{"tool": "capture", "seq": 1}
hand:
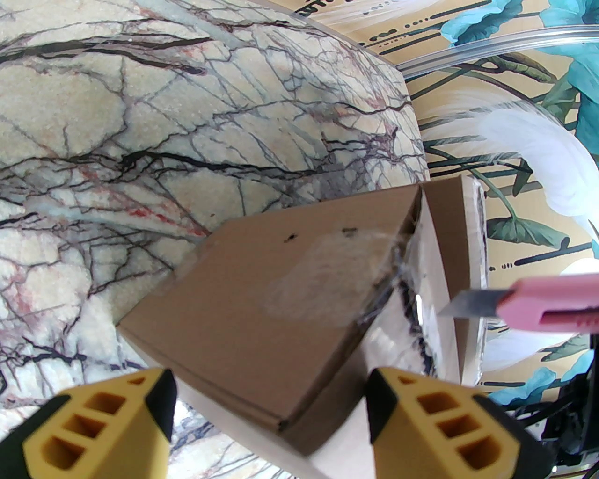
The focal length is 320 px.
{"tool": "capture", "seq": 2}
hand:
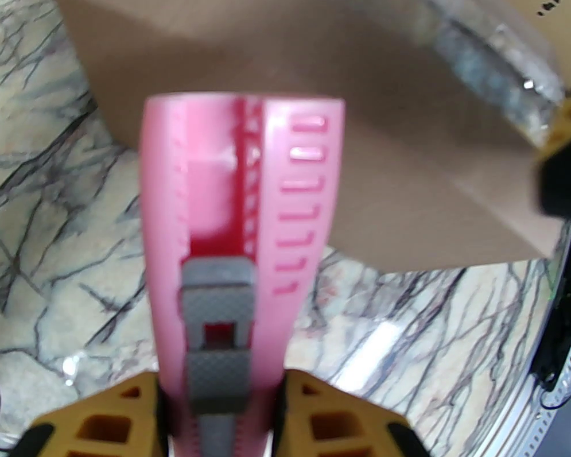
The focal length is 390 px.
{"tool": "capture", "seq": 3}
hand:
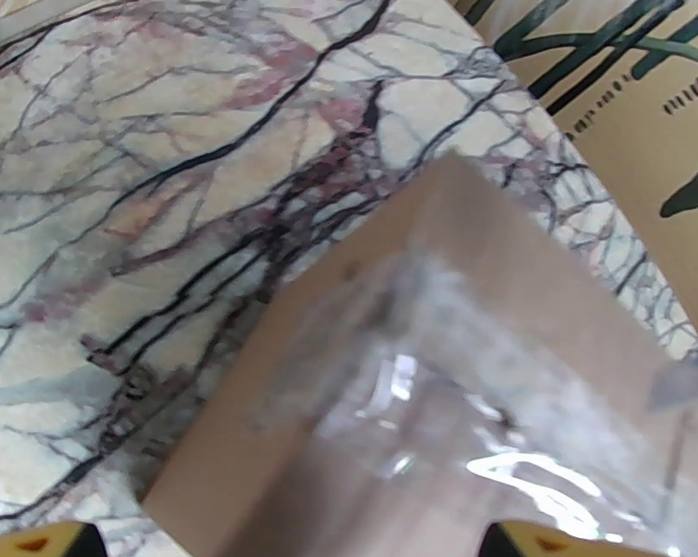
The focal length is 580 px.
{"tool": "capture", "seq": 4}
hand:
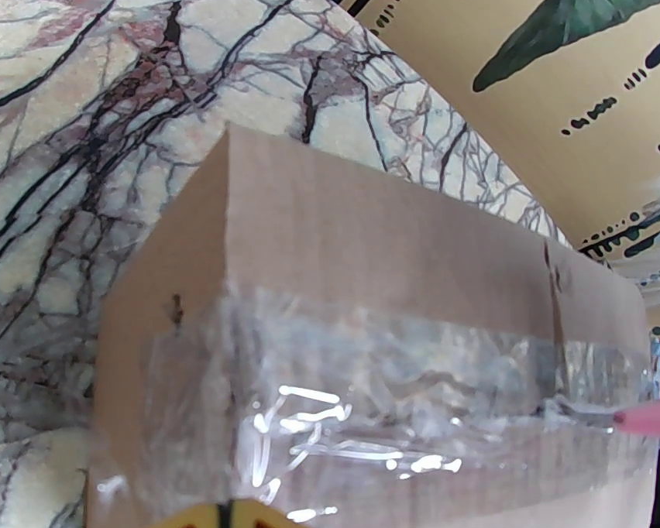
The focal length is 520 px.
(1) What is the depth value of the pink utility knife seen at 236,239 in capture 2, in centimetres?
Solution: 6.8 cm
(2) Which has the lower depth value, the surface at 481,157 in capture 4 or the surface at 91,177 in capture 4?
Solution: the surface at 91,177 in capture 4
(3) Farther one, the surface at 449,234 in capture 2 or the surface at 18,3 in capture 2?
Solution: the surface at 18,3 in capture 2
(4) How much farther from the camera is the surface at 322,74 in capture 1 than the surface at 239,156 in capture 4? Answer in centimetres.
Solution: 27.6 cm
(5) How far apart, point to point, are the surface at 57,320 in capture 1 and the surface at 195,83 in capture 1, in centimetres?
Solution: 22.2 cm
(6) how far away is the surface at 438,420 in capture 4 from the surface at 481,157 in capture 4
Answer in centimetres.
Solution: 42.0 cm
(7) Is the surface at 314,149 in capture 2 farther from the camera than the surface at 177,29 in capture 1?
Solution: no
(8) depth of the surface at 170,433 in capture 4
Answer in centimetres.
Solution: 11.6 cm
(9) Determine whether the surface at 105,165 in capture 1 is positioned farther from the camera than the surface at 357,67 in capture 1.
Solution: no
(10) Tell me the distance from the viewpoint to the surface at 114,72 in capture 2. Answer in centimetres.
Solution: 14.6 cm
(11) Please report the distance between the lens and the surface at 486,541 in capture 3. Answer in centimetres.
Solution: 9.2 cm
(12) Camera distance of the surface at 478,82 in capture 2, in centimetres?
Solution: 12.7 cm
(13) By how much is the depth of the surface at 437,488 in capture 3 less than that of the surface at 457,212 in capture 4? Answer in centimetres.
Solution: 2.4 cm
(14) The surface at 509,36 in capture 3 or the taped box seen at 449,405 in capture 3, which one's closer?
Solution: the taped box seen at 449,405 in capture 3
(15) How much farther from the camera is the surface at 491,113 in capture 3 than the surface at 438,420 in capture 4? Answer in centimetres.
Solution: 32.8 cm
